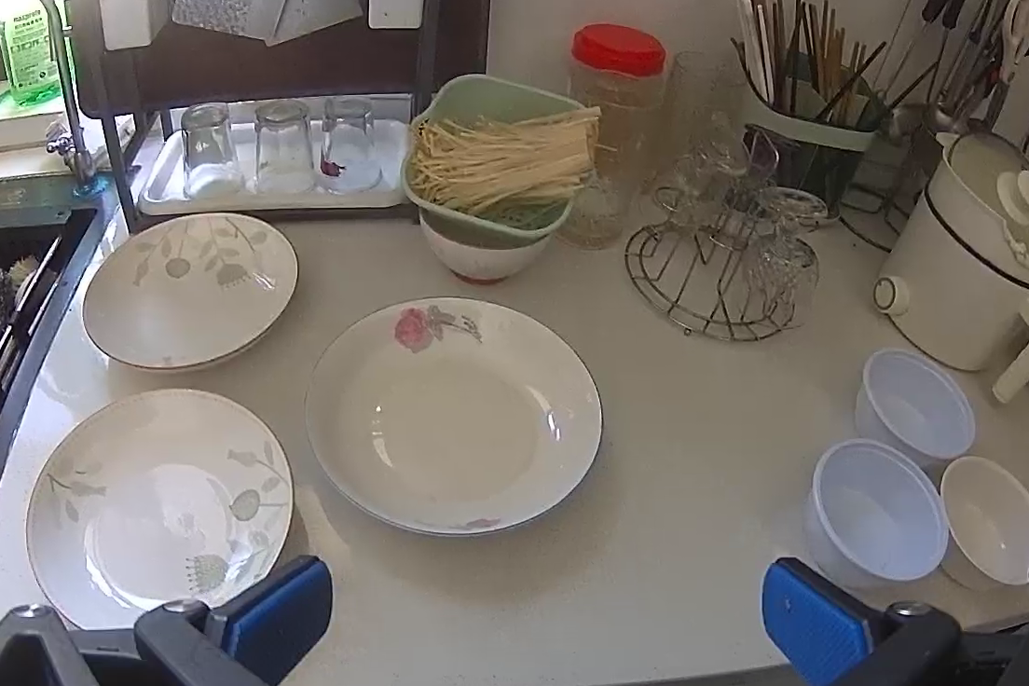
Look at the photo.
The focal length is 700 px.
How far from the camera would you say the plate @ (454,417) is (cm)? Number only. 49.9
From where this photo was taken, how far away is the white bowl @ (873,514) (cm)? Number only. 49.8
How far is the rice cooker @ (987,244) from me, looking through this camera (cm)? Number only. 54.3
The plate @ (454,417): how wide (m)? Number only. 0.202
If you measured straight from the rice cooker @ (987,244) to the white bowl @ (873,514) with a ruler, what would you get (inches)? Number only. 11.1
